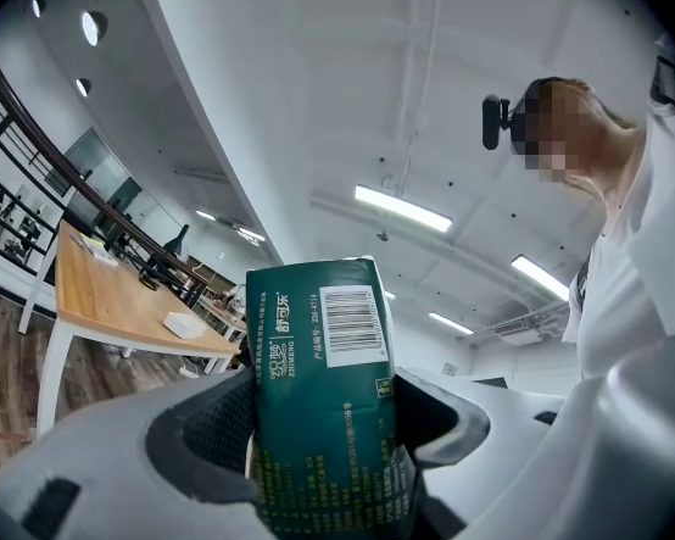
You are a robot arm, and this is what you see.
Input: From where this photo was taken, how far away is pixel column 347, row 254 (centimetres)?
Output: 471.8
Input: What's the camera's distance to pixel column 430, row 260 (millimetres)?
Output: 3546
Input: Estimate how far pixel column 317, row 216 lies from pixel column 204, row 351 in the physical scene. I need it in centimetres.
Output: 371.5
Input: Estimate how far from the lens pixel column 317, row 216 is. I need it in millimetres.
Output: 4049
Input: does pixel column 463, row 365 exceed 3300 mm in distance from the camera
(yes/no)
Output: yes
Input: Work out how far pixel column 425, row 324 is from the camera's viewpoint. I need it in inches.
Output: 208.2
